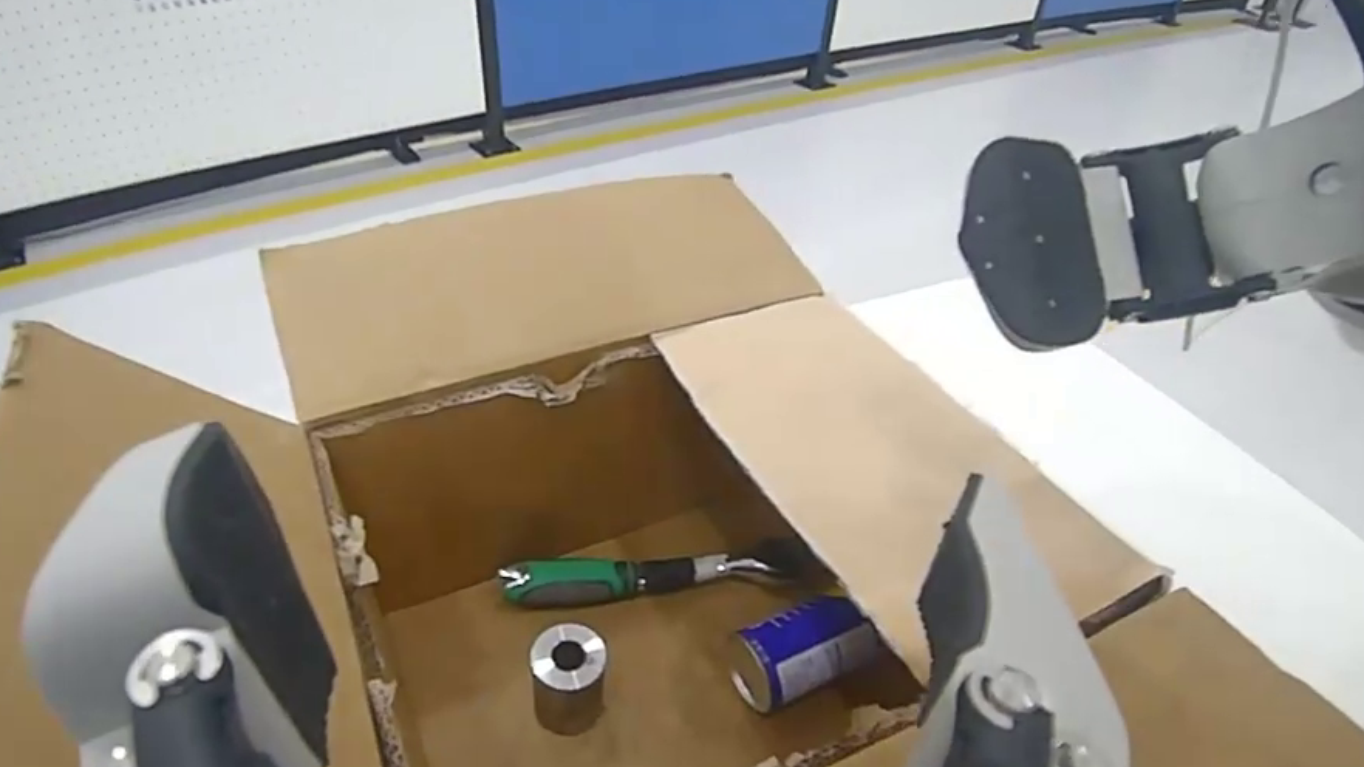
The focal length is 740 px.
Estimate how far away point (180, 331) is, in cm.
172.9
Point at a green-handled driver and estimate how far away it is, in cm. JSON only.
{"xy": [545, 582], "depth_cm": 44.4}
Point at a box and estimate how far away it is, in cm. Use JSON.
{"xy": [614, 367], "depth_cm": 40.5}
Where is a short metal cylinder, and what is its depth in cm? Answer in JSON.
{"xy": [565, 662], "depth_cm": 37.7}
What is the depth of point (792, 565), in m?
0.456
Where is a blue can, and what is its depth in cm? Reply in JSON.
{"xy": [820, 639], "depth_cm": 39.1}
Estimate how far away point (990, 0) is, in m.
3.218
